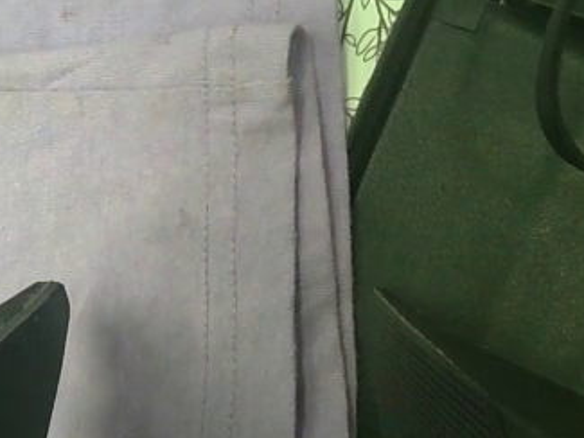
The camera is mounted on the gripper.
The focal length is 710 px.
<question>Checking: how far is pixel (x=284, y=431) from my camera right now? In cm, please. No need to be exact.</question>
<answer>approximately 15cm</answer>
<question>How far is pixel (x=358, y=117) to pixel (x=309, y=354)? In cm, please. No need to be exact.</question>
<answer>approximately 5cm</answer>
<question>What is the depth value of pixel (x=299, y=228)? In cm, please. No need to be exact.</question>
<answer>approximately 16cm</answer>
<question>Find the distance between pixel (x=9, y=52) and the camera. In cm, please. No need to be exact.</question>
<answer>approximately 17cm</answer>
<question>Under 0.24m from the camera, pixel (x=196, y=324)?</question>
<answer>yes</answer>
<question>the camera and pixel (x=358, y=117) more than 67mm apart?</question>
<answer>yes</answer>
